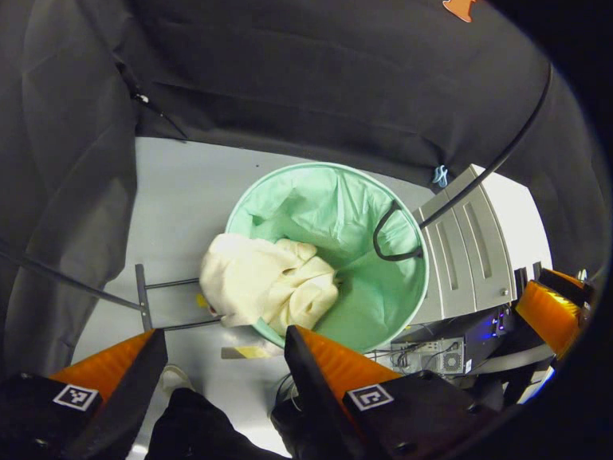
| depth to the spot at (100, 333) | 0.609 meters |
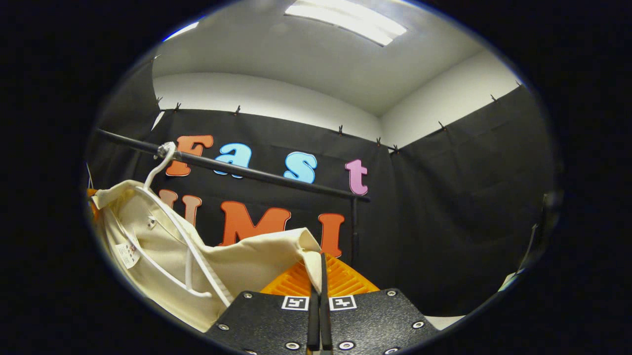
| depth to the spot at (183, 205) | 0.618 meters |
